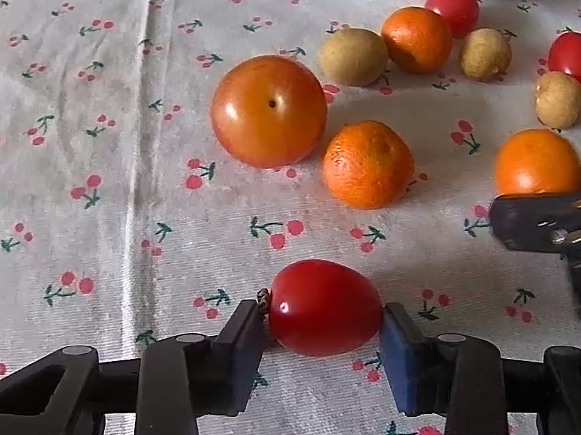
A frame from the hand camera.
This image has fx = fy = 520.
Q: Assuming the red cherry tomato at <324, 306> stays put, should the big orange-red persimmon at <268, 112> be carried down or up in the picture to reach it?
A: down
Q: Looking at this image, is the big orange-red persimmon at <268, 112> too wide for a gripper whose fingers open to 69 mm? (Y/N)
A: N
